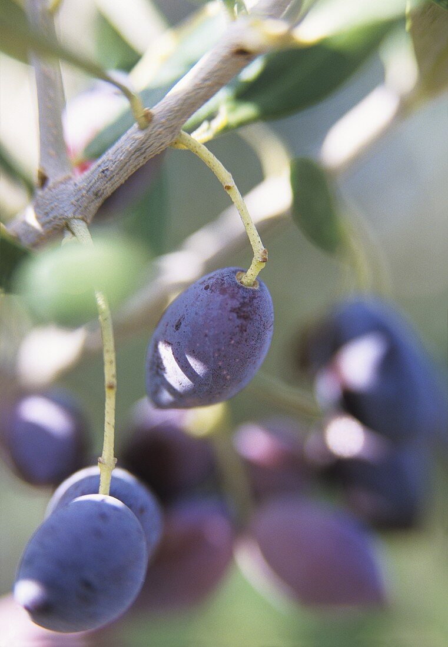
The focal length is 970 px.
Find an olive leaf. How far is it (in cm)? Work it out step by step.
Pixel: (316, 205)
Opposite edges: (299, 157), (332, 253)
Span in the image = √((332 - 299)² + (253 - 157)²) = 102 px
Actual span ≈ 1.5 cm
Depth = focal length × actual span / span in the image = 970 × 1.5 / 102 = 14.3 cm
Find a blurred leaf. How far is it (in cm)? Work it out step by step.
Pixel: (293, 78)
Opposite edges: (188, 129), (398, 20)
Span in the image = √((398 - 188)² + (129 - 20)²) = 237 px
Actual span ≈ 3.3 cm
Depth = focal length × actual span / span in the image = 970 × 3.3 / 237 = 13.5 cm
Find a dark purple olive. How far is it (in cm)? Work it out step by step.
Pixel: (312, 554)
Opposite edges: (248, 526), (383, 587)
Span in the image = √((383 - 248)² + (587 - 526)²) = 148 px
Actual span ≈ 2.6 cm
Depth = focal length × actual span / span in the image = 970 × 2.6 / 148 = 17.0 cm
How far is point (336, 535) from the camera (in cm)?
16.9
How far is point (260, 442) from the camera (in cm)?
18.1
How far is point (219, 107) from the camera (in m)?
0.130
